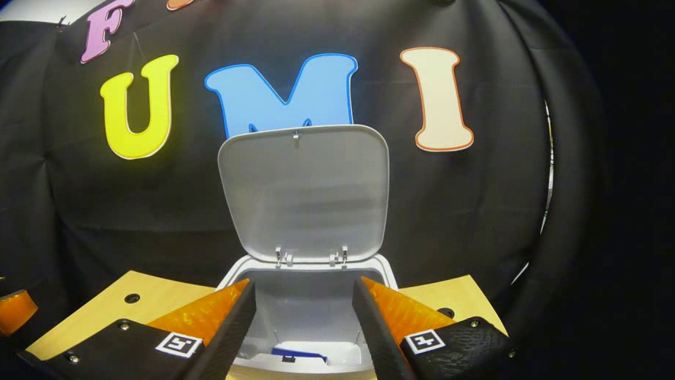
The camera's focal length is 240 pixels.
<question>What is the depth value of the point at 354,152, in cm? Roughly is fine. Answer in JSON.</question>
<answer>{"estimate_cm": 24}</answer>
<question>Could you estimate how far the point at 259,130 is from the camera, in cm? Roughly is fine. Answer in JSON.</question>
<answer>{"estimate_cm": 48}</answer>
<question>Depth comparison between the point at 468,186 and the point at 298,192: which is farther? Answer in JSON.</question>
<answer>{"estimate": "point at 468,186"}</answer>
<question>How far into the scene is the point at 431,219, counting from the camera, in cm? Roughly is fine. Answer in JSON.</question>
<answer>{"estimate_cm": 59}</answer>
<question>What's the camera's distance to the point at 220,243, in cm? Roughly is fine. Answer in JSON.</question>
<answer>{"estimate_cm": 56}</answer>
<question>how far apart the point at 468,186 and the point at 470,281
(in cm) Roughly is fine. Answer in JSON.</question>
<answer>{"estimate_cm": 32}</answer>
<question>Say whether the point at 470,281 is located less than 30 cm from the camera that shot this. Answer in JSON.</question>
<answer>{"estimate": false}</answer>
